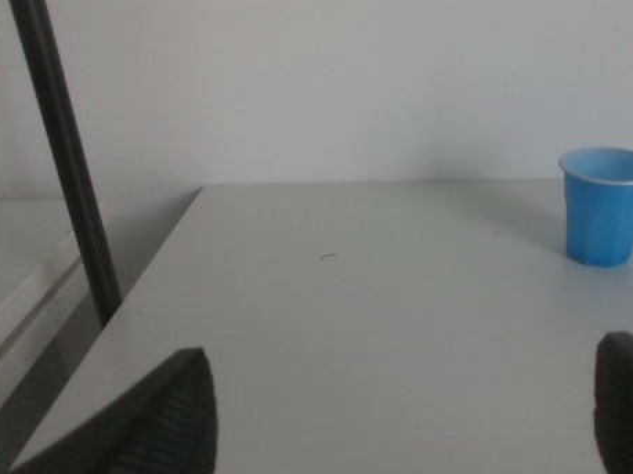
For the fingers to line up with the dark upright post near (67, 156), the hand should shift 22cm left.
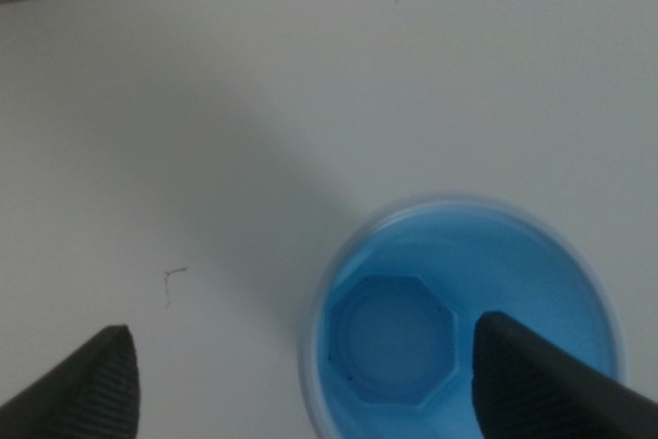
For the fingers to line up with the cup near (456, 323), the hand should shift 5cm right.
